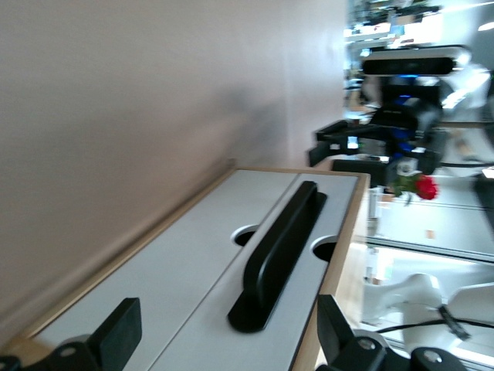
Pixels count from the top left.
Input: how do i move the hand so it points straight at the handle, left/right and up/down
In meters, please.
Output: right 0.039 m, up 0.003 m
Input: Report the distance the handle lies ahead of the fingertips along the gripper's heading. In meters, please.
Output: 0.096 m
